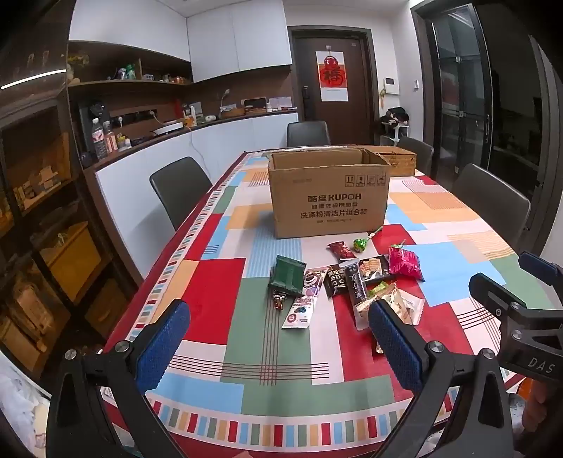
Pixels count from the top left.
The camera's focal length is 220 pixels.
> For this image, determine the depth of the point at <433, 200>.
Roughly 20.8 in.
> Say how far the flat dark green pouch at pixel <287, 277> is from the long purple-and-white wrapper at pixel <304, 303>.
Roughly 2.2 in.
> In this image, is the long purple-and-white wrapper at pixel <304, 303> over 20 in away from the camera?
No.
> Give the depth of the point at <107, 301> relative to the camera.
Roughly 33.9 in.
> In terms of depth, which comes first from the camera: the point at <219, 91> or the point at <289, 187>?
The point at <289, 187>.
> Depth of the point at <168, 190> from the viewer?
Roughly 34.0 in.
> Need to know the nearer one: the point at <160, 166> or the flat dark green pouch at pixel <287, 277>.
The flat dark green pouch at pixel <287, 277>.
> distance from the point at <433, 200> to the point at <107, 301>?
Roughly 58.9 in.
